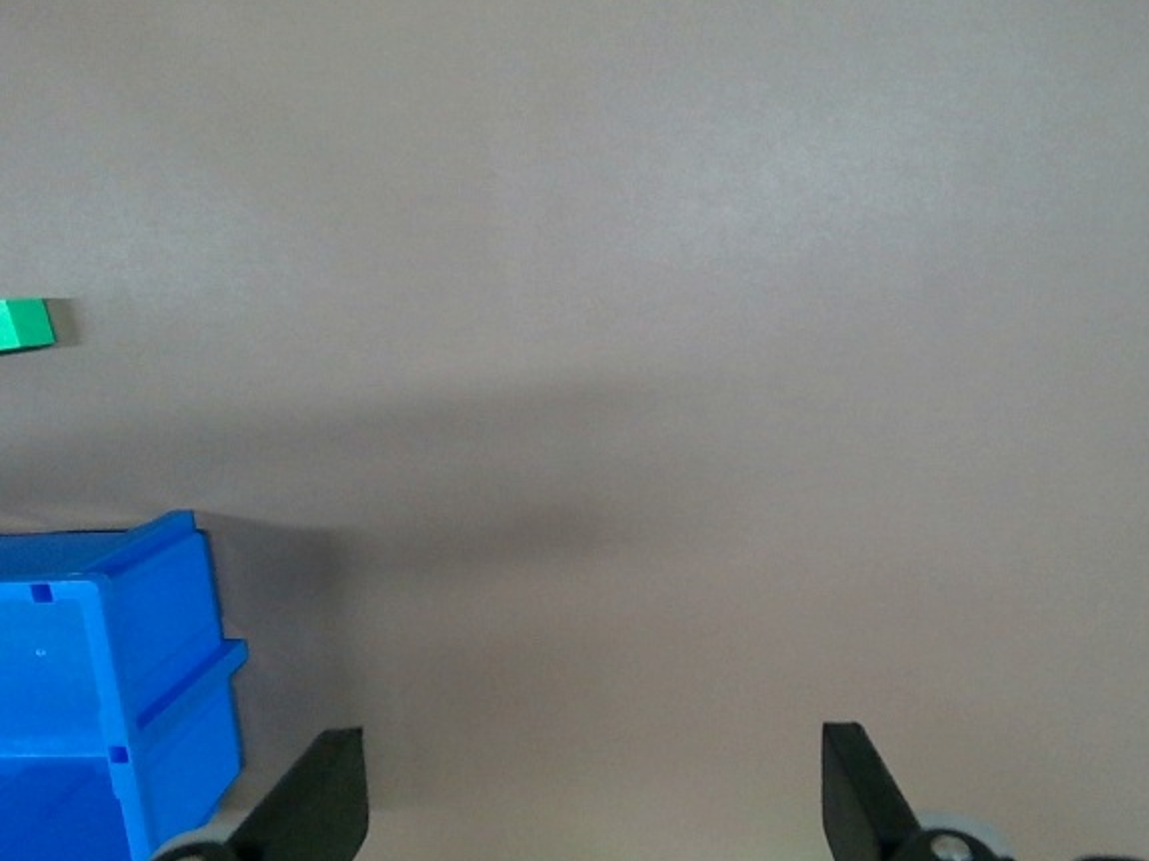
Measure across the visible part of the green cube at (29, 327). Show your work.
True size ≈ 3.7 cm
Endpoints: (29, 299), (29, 349)
Size in the image = 349 - 299 = 50 px
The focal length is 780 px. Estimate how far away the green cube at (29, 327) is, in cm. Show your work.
Depth = focal length * true size / size in the image = 780 * 3.7 / 50 = 57.7 cm
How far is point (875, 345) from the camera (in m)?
0.576
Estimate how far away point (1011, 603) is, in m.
0.619
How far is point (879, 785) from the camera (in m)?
0.123
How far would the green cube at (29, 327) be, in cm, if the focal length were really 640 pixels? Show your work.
Depth = focal length * true size / size in the image = 640 * 3.7 / 50 = 47.4 cm
